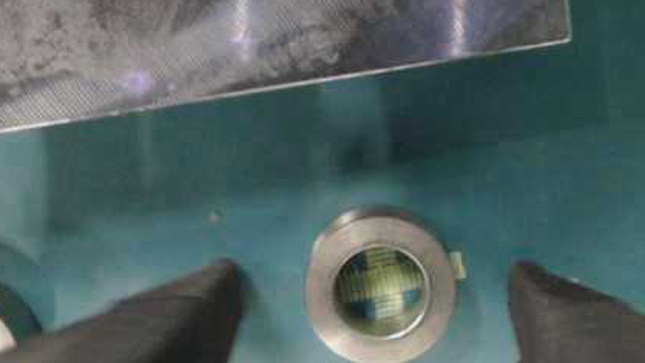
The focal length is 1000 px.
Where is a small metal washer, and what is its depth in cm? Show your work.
Position in the image: (363, 229)
Opposite edges: (306, 286), (455, 286)
Span in the image = 455 − 306 = 149 px
Physical span ≈ 2.5 cm
Distance = focal length × physical span ÷ span in the image = 1000 × 2.5 ÷ 149 = 16.8 cm
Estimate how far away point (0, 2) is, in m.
0.134
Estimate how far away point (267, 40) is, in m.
0.137
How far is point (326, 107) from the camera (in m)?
0.164
